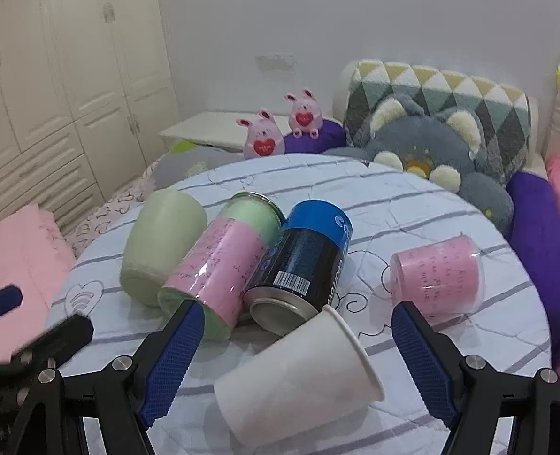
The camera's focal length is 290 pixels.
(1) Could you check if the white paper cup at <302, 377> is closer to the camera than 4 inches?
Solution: nope
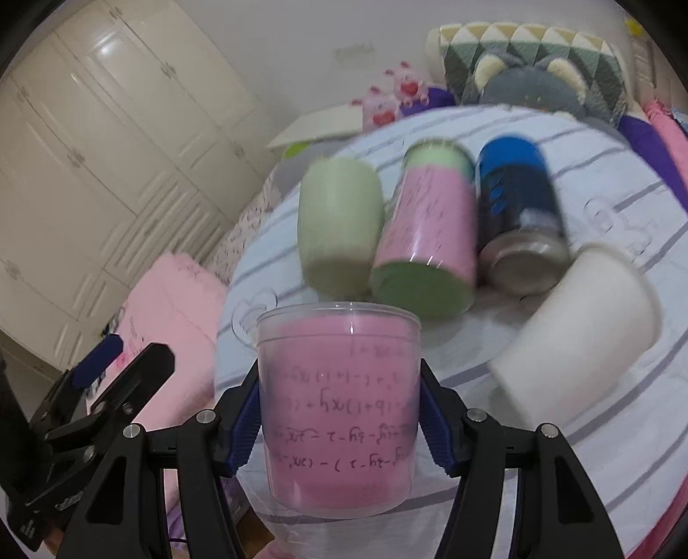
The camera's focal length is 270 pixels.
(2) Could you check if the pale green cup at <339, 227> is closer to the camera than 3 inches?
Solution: nope
